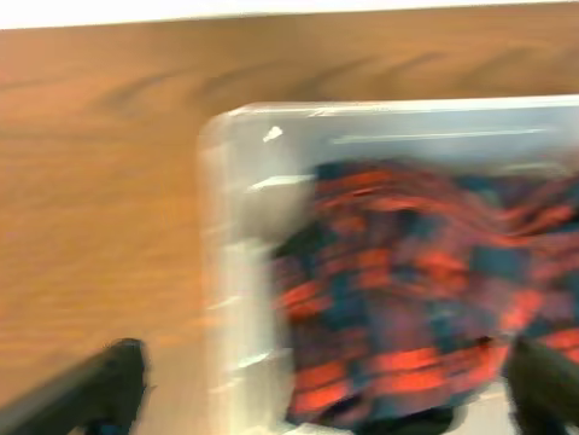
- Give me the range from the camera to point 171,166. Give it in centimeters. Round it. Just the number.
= 42
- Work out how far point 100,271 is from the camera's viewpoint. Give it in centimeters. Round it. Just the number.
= 40
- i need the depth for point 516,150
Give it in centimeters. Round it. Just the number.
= 38
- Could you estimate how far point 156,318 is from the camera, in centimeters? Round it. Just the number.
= 39
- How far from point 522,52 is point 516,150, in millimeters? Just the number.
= 167
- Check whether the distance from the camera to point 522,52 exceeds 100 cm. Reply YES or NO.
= NO
